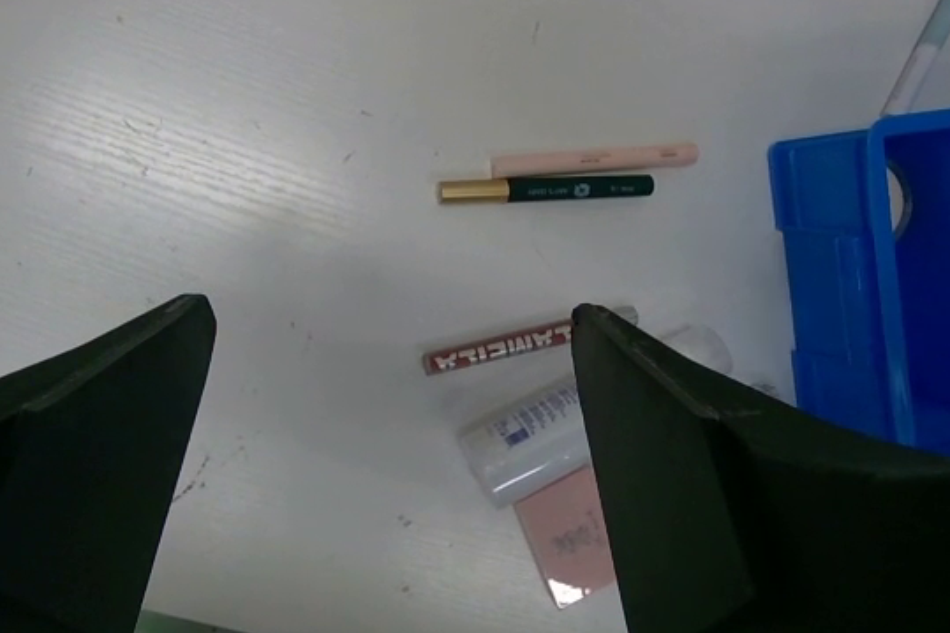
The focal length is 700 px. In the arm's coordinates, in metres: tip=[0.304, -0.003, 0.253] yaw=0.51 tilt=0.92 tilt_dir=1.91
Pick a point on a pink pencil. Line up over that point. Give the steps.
Pink pencil: pixel (681, 152)
Going straight down, the gripper lands at: (312, 276)
Error right in the picture ≈ 0.220 m
Error up in the picture ≈ 0.075 m
Picture right, in the arm's axes = (cos(yaw), sin(yaw)) = (cos(0.51), sin(0.51)) = (0.873, 0.488)
Picture up, in the arm's axes = (-sin(yaw), cos(yaw)) = (-0.488, 0.873)
Move = error right × picture right + error up × picture up = 0.220 × (0.873, 0.488) + 0.075 × (-0.488, 0.873) = (0.155, 0.173) m
Goal = tip + move = (0.304, -0.003) + (0.155, 0.173) = (0.459, 0.170) m
Length of the move = √(0.155² + 0.173²) = 0.232 m
Lined up before the move (within 0.02 m)? 0.232 ≥ 0.02, so no
